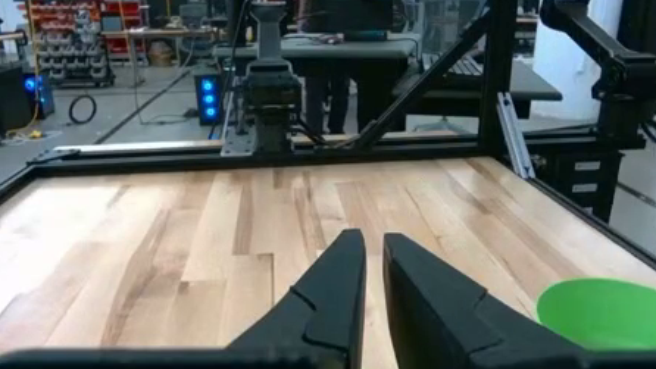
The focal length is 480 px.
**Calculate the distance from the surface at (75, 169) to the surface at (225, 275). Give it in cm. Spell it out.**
thirty-eight centimetres

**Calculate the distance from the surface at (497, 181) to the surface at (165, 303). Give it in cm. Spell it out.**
forty-seven centimetres

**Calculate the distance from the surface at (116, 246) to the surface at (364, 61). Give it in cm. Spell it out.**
seventy-one centimetres

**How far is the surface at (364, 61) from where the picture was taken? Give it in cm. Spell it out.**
one hundred six centimetres

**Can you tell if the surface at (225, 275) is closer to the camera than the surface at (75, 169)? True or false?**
true

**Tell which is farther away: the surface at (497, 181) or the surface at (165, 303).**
the surface at (497, 181)

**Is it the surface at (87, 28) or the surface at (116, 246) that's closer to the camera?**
the surface at (116, 246)

